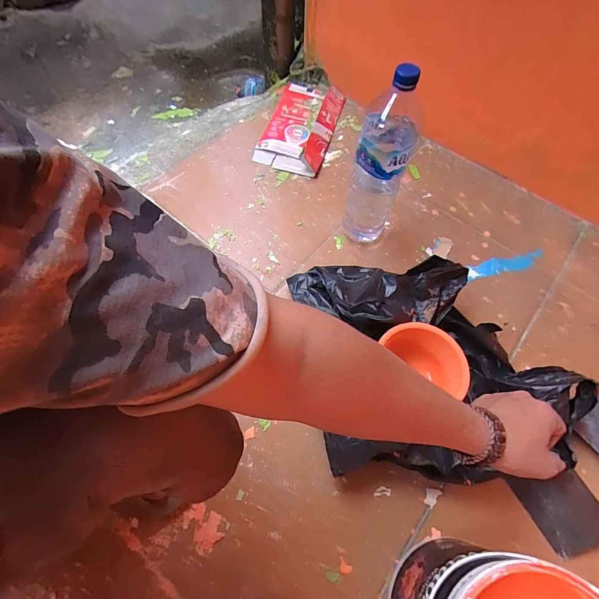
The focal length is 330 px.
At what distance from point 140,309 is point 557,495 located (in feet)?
2.035

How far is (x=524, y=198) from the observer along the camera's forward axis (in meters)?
0.800

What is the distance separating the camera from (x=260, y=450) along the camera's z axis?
502 millimetres

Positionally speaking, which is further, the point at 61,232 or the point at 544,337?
the point at 544,337

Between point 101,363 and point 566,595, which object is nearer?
point 101,363

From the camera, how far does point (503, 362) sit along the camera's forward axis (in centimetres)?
56.8

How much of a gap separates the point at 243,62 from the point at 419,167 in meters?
1.165

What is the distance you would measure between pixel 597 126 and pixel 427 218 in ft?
1.262

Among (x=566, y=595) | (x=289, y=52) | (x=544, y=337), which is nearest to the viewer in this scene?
(x=566, y=595)

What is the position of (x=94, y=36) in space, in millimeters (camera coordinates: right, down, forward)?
(-1025, -1313, 1674)

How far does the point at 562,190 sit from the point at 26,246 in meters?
1.047

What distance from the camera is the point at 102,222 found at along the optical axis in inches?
5.64

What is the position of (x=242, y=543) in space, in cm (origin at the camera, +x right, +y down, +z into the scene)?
(-7.6, 32.8, 45.0)

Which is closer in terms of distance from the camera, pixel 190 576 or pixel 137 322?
pixel 137 322

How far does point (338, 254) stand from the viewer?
68.2 centimetres

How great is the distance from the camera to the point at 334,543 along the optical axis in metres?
0.452

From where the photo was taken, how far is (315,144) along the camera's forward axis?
0.805 m

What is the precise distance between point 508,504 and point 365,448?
0.235m

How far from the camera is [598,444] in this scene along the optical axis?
0.522 meters

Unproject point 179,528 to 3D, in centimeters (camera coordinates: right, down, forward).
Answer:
(-16.4, 31.2, 45.6)

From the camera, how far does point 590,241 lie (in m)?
0.739

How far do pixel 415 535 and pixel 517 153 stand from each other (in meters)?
0.865

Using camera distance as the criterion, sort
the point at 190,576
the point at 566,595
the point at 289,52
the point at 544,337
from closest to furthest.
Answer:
the point at 566,595 → the point at 190,576 → the point at 544,337 → the point at 289,52
